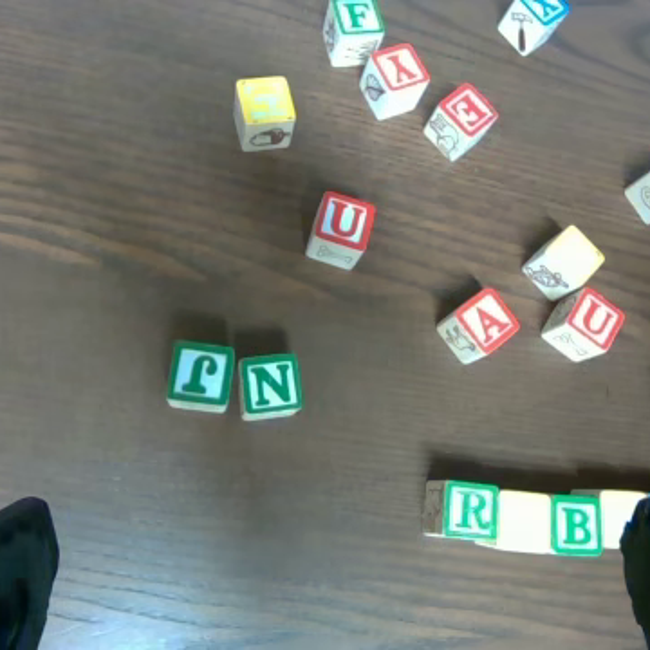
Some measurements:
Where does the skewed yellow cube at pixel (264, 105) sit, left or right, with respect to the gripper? left
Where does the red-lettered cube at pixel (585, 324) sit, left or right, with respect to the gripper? right
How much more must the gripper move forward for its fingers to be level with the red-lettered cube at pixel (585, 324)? 0.239 m
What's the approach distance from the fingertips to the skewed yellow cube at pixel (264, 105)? 0.289 m
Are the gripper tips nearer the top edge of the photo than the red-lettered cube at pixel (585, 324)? no
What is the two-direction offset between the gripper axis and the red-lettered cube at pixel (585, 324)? 0.148 m right; 0.078 m down
